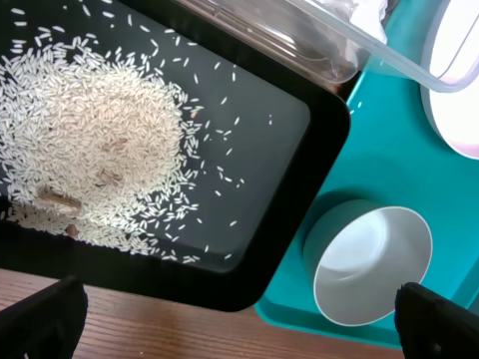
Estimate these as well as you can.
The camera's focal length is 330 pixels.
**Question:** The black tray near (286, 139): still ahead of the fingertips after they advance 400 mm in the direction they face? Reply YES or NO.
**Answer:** NO

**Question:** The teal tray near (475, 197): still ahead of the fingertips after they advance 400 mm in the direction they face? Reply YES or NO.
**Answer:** NO

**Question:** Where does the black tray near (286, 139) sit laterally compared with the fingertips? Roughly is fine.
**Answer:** Measured sideways from the fingers, the position of the black tray near (286, 139) is 4 cm right.

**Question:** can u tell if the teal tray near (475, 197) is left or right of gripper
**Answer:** To line up with the teal tray near (475, 197), the gripper must shift right.

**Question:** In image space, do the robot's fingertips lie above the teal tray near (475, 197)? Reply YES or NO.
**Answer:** NO.

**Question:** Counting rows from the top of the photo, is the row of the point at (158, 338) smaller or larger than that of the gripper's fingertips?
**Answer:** The row number is larger for the point at (158, 338).

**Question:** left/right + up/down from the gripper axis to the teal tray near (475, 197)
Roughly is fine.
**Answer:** The in-plane displacement from the gripper axis to the teal tray near (475, 197) amounts to 26 cm right and 10 cm down.

